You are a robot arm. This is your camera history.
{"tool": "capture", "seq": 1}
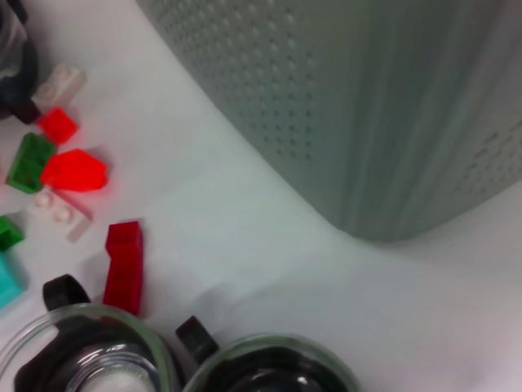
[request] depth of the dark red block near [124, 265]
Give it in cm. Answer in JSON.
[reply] {"result_cm": 25.2}
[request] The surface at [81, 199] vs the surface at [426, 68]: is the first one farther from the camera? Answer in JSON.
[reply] {"result": true}
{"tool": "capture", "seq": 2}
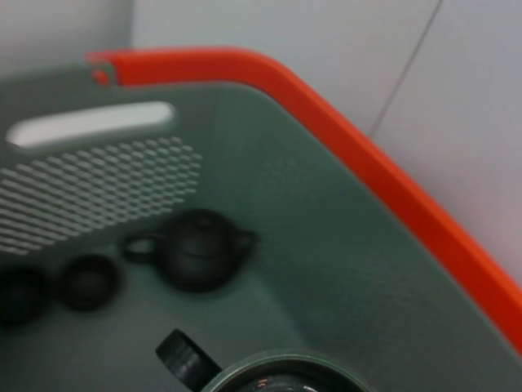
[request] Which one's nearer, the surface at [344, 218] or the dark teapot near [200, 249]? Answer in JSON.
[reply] {"result": "surface at [344, 218]"}
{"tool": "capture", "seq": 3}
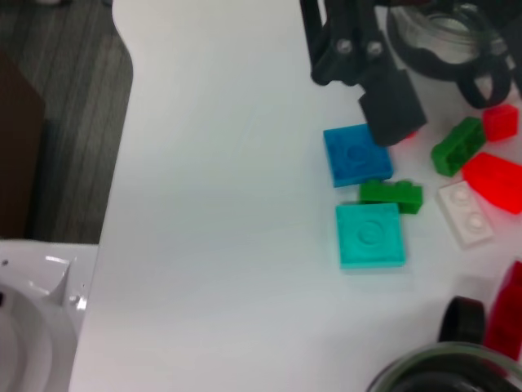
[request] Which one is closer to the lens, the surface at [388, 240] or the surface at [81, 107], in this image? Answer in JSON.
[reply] {"result": "surface at [388, 240]"}
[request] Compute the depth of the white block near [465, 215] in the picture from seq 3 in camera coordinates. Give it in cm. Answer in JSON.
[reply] {"result_cm": 25.5}
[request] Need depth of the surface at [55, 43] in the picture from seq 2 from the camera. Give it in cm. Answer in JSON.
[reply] {"result_cm": 61.3}
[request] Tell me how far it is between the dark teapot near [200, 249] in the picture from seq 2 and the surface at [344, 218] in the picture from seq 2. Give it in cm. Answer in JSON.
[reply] {"result_cm": 12.8}
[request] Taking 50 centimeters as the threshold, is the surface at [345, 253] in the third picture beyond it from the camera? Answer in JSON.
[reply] {"result": false}
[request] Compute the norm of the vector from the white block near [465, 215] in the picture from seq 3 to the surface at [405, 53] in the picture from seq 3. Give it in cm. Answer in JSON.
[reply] {"result_cm": 9.5}
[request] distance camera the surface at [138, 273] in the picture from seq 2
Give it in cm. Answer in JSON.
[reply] {"result_cm": 42.8}
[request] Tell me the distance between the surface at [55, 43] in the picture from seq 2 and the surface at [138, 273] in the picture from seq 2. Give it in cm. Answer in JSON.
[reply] {"result_cm": 34.9}
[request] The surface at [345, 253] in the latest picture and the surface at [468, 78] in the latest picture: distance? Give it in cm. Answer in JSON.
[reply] {"result_cm": 12.1}
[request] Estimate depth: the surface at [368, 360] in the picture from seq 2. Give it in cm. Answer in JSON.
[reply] {"result_cm": 36.5}
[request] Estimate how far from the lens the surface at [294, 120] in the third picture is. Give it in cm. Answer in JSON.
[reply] {"result_cm": 29.1}
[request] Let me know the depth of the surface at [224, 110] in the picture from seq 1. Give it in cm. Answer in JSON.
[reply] {"result_cm": 28.2}
